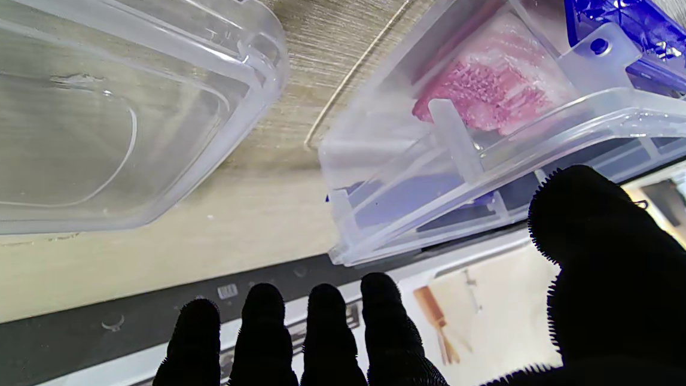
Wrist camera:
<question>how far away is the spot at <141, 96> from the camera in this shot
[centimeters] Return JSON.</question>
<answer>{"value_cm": 11.3}</answer>
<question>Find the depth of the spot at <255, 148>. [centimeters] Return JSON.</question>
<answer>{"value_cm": 17.0}</answer>
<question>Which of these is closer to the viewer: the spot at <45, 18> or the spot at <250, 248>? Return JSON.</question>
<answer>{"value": "spot at <45, 18>"}</answer>
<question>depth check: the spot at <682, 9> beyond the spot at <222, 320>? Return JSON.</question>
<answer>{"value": false}</answer>
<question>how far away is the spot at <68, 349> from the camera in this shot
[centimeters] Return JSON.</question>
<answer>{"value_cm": 34.2}</answer>
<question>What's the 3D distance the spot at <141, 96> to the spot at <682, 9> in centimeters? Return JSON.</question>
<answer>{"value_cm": 26.6}</answer>
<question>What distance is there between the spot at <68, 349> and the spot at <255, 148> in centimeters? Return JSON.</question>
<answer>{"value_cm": 35.7}</answer>
